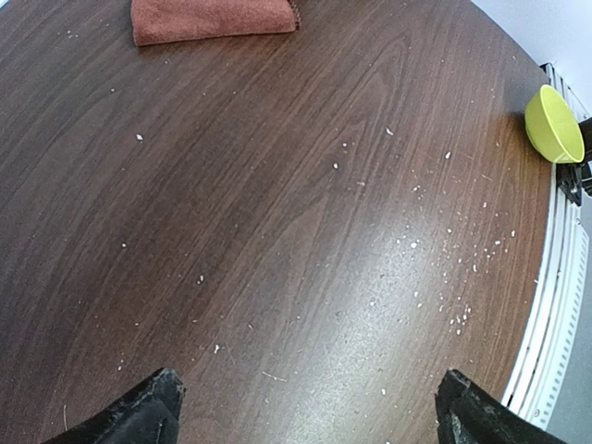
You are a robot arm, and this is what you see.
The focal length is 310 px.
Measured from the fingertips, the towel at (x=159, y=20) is 28.0 centimeters away.
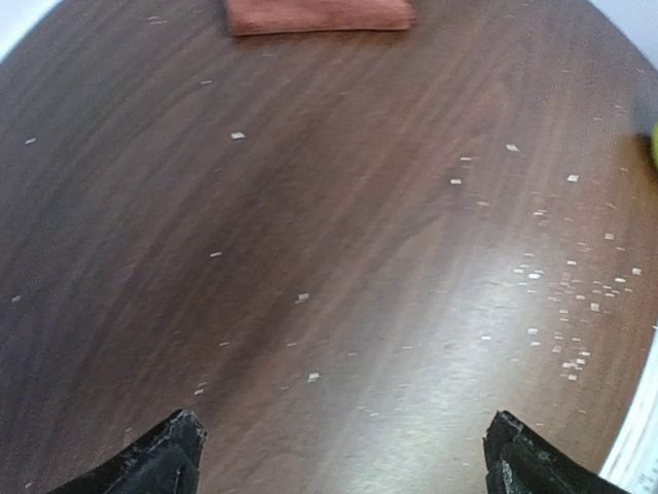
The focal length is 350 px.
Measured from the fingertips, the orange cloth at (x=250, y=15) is 26.9 centimeters away.
